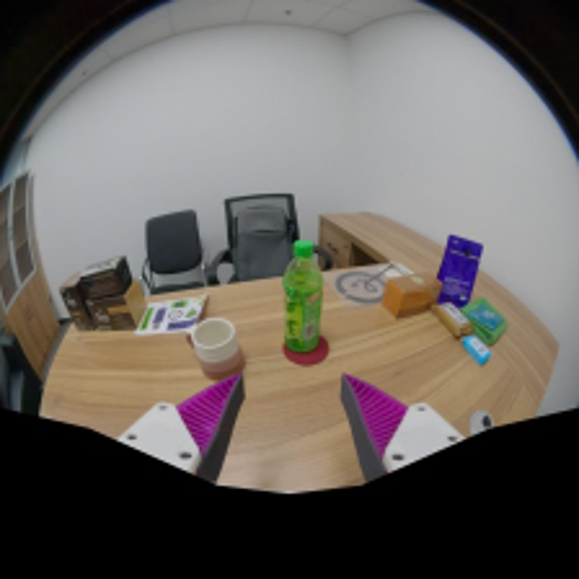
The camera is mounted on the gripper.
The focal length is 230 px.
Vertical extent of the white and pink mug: 7.9 cm.
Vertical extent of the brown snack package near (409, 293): 7.6 cm.
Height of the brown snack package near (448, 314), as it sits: 3.6 cm.
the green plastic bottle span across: 5.7 cm.
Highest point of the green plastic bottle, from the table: 20.0 cm.
